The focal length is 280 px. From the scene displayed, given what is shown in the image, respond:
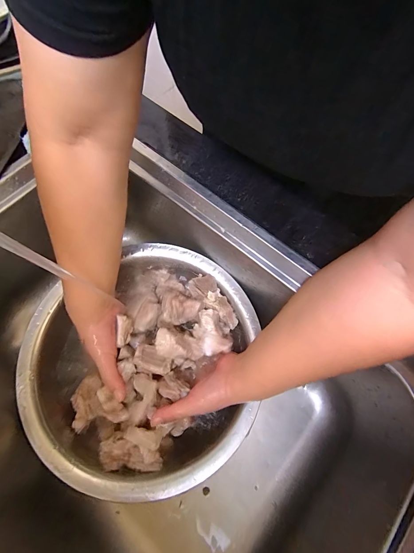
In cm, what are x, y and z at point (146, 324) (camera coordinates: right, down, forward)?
(-8.0, 6.4, 37.7)

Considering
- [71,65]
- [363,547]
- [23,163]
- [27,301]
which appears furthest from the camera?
[27,301]

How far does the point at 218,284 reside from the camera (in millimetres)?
392

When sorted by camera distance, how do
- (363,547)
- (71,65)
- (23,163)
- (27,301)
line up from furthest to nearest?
(27,301)
(23,163)
(363,547)
(71,65)

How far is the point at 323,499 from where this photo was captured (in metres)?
0.35

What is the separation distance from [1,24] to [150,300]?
460 millimetres

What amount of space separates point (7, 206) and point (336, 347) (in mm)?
409

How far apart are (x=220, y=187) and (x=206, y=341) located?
0.19 metres

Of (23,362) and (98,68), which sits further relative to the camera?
(23,362)

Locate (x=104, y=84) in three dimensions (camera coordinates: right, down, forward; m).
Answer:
(-0.081, -0.152, 0.225)

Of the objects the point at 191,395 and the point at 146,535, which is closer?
the point at 191,395

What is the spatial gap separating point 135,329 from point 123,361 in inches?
1.69

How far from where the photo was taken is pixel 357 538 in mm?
306

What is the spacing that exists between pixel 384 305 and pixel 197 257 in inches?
9.62

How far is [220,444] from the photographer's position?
0.33 meters

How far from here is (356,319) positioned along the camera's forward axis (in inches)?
8.93

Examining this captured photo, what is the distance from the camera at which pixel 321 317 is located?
251 mm

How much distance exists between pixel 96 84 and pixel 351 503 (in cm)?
49.6

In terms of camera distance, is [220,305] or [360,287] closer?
[360,287]

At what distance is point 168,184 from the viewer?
36.2cm

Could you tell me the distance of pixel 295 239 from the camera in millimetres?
327

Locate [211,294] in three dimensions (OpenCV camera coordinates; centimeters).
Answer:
(0.6, 2.4, 38.5)

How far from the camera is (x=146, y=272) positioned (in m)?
0.43
